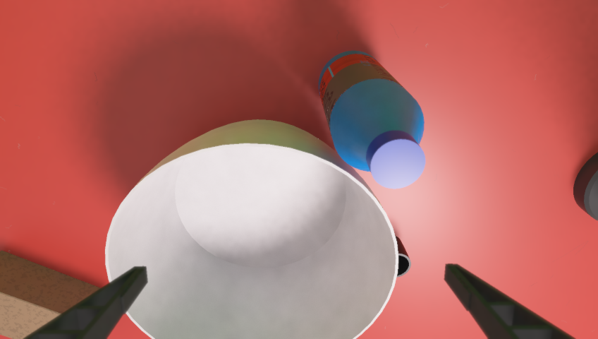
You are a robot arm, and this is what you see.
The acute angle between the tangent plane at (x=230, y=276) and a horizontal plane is 73 deg.
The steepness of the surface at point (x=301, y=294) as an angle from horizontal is 76 deg.
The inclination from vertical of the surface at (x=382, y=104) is 28 deg.
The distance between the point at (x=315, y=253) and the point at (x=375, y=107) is 10 inches.
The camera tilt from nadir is 27 deg.
